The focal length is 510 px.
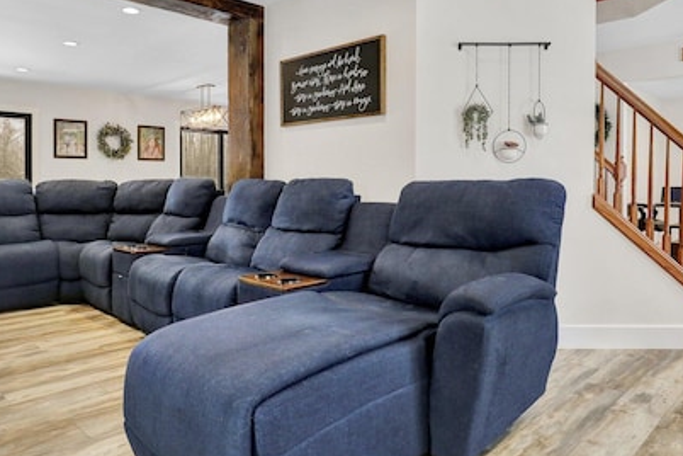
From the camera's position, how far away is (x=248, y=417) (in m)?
1.36

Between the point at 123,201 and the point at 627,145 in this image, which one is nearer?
the point at 123,201

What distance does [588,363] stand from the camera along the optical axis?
303cm

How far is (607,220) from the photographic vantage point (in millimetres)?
3255

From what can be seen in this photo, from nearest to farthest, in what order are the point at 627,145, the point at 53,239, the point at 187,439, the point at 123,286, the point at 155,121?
the point at 187,439, the point at 123,286, the point at 53,239, the point at 627,145, the point at 155,121

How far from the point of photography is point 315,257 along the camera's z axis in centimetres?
274

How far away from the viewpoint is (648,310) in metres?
3.29

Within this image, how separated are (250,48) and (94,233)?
7.47 ft

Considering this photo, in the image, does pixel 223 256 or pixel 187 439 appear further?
pixel 223 256

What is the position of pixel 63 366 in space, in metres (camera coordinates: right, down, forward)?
(-1.54, 0.76, 2.82)

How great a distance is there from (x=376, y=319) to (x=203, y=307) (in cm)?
133

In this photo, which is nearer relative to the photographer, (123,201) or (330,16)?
(330,16)

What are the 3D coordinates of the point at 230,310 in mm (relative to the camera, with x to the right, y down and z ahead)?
(-436, 314, 1984)

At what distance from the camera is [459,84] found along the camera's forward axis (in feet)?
10.6

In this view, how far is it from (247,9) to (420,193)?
99.5 inches

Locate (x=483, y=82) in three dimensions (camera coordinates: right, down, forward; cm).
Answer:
(91, -95, 323)

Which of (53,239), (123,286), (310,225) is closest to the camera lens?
(310,225)

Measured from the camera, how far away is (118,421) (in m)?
2.22

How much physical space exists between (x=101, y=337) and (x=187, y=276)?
0.81 meters

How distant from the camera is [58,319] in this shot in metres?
3.80

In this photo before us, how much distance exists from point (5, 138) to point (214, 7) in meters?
5.02

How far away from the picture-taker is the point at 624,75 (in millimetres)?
6097

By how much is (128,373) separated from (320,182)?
1789 mm
